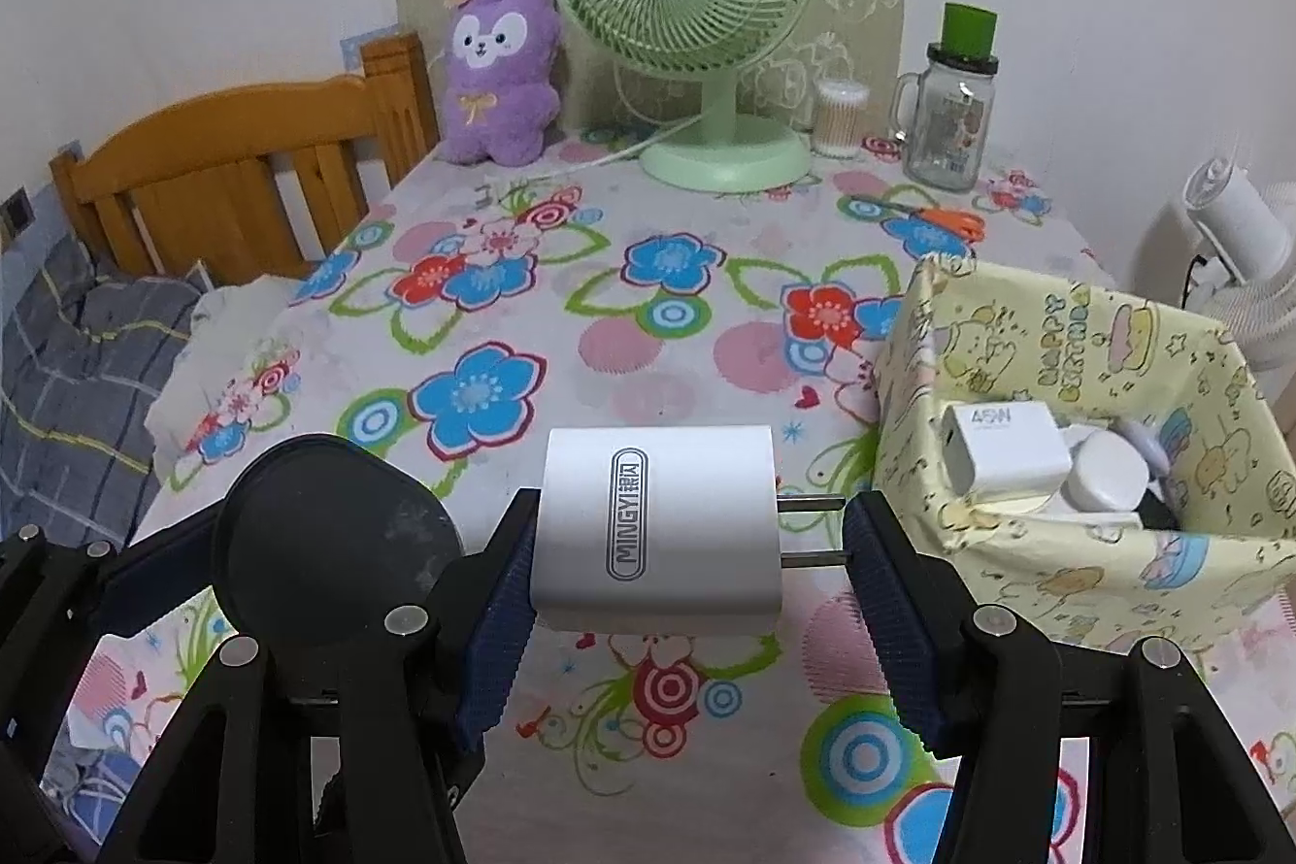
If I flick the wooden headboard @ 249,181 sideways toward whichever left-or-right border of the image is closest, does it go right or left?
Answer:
left
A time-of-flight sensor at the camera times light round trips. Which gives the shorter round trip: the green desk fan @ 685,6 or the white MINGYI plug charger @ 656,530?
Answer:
the white MINGYI plug charger
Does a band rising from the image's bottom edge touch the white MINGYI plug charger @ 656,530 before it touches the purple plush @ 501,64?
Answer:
yes
